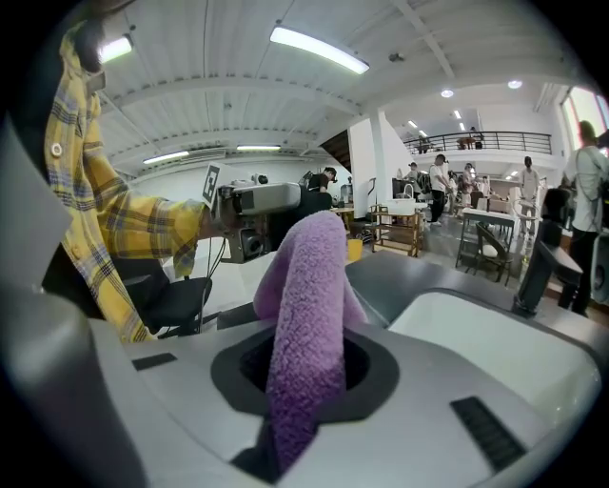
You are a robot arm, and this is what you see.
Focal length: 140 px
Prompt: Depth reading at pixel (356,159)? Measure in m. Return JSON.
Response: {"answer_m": 3.07}

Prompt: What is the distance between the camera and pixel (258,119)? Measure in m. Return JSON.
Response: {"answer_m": 2.52}

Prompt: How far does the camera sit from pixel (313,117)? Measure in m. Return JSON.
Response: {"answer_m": 2.73}

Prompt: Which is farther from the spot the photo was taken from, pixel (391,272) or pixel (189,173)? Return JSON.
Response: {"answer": "pixel (189,173)"}

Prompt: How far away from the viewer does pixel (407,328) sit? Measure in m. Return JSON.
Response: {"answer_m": 0.17}

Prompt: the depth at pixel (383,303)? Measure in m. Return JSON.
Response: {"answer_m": 0.22}

